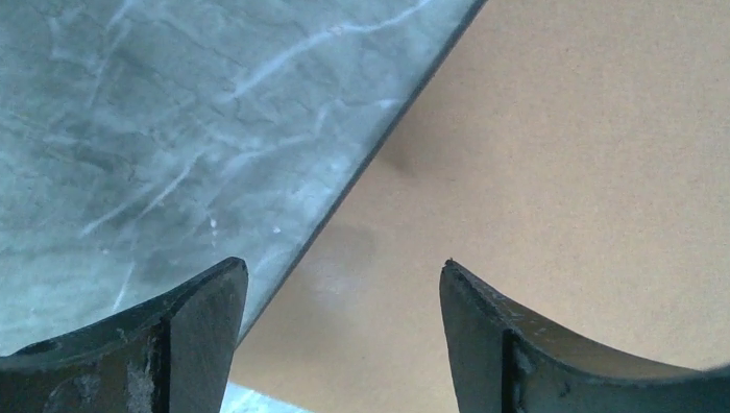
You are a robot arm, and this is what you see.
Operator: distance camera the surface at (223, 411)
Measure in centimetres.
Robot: I'd estimate 22.1 cm.
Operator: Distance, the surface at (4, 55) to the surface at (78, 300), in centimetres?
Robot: My estimate is 7.6 cm.
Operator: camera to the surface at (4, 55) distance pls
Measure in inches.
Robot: It's roughly 3.7 in from the lens.
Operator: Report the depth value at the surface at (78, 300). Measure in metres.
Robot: I'd say 0.137 m.
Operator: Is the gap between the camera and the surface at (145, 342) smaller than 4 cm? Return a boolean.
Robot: False
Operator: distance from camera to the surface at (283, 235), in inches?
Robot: Its depth is about 6.9 in.
